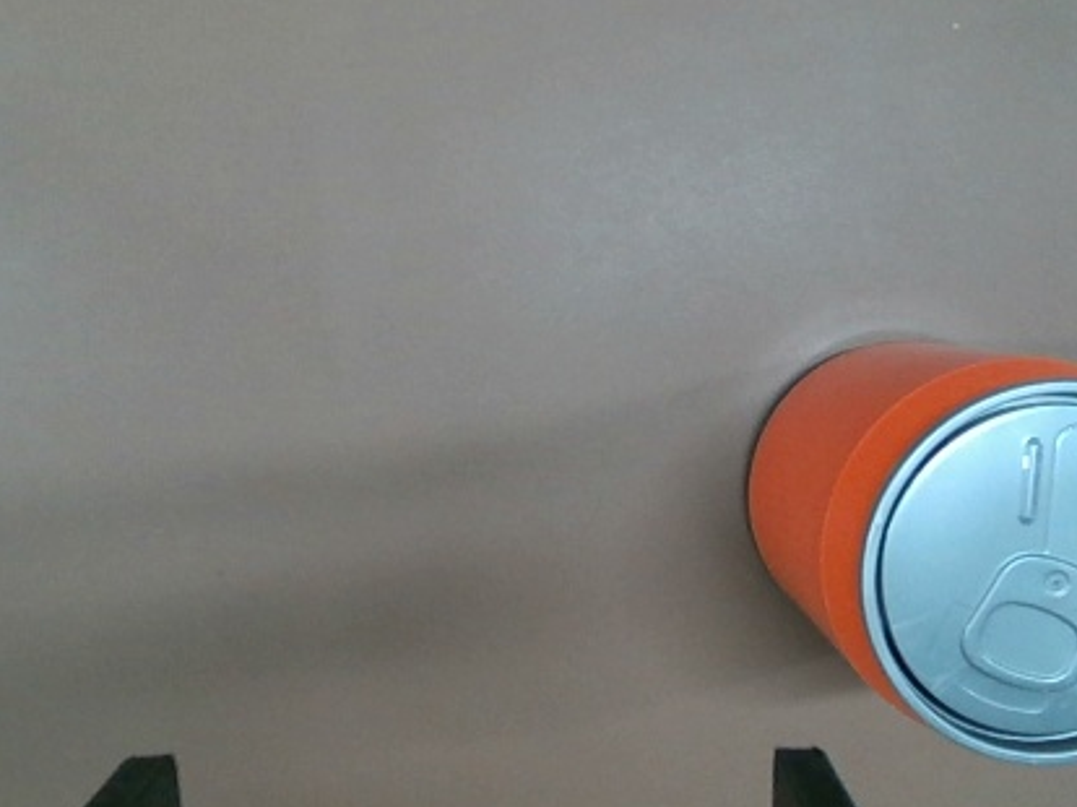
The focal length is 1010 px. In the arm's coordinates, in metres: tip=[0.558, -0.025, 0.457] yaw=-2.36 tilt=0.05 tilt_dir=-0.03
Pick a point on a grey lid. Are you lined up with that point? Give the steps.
Grey lid: at (1054, 579)
Going straight down, the gripper lands at: (546, 436)
Gap right in the image ≈ 0.219 m
Gap up in the image ≈ -0.038 m
Image right, in the arm's axes = (cos(yaw), sin(yaw)) = (cos(-2.36), sin(-2.36)) = (-0.710, -0.704)
Image up, in the arm's axes = (-sin(yaw), cos(yaw)) = (0.704, -0.710)
Move = gap right × image right + gap up × image up = 0.219 × (-0.710, -0.704) + (-0.038) × (0.704, -0.710) = (-0.182, -0.127) m
Goal = tip + move = (0.558, -0.025) + (-0.182, -0.127) = (0.376, -0.152) m
Length of the move = √((-0.182)² + (-0.127)²) = 0.222 m
Lined up (within 0.02 m)? 0.222 ≥ 0.02, so no
